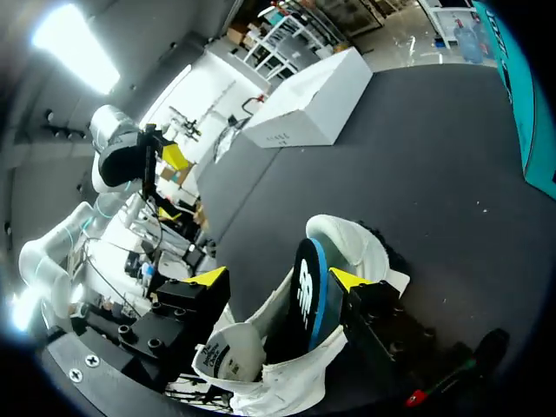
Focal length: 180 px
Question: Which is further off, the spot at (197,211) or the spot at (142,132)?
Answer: The spot at (197,211).

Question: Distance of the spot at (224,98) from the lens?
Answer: 409.9 centimetres.

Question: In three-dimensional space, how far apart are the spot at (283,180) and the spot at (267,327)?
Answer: 34.2 centimetres.

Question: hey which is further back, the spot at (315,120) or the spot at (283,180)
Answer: The spot at (283,180).

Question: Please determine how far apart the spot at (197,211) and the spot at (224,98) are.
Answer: 297.6 centimetres.

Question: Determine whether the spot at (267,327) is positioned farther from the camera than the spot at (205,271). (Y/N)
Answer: N.

